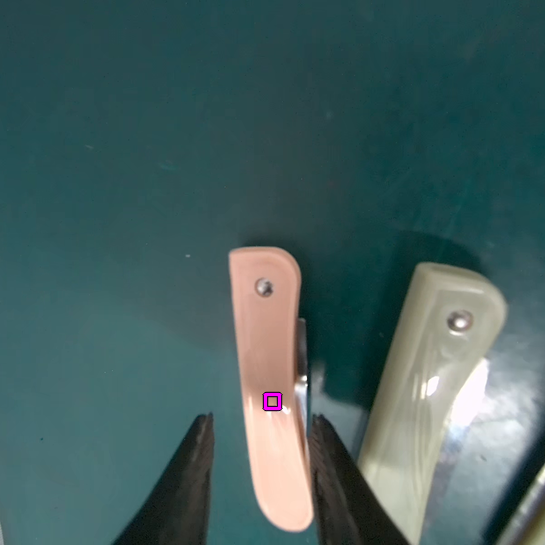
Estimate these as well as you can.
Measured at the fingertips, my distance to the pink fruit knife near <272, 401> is 1 cm.
